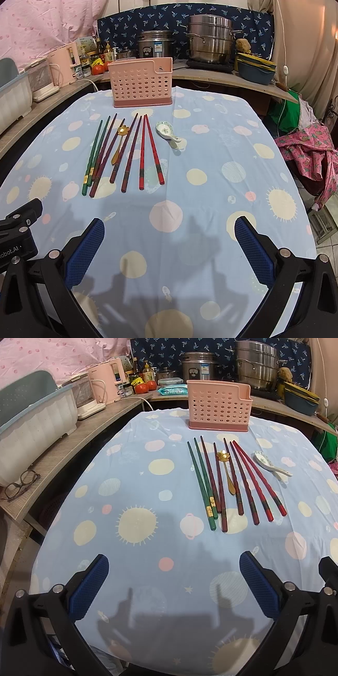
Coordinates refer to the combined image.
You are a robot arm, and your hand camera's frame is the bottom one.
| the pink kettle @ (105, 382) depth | 56.8 centimeters |
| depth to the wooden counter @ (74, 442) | 38.8 centimeters |
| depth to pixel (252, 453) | 33.3 centimeters |
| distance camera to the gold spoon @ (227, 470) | 29.8 centimeters |
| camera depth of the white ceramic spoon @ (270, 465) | 29.7 centimeters |
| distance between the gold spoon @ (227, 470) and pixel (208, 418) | 20.7 centimeters |
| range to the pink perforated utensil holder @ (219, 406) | 36.1 centimeters |
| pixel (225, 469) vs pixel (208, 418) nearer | pixel (225, 469) |
